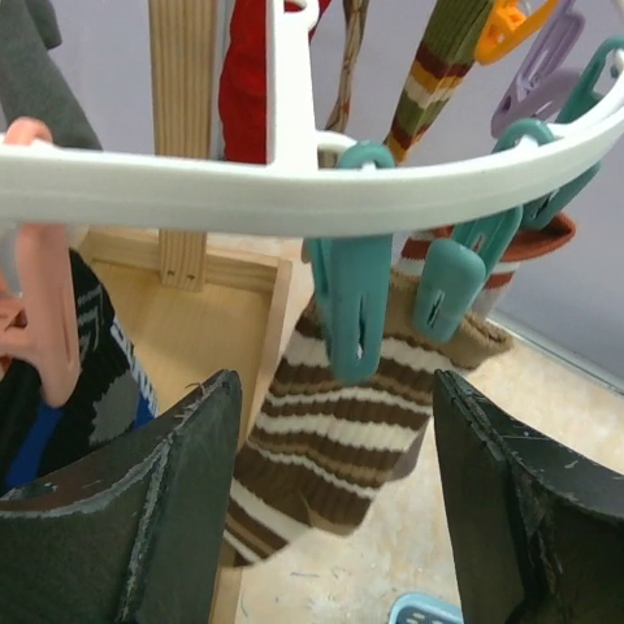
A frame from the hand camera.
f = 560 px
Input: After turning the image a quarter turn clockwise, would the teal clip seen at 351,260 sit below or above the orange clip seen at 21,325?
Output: Below
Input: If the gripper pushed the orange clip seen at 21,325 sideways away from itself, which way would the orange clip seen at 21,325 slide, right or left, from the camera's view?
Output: Left
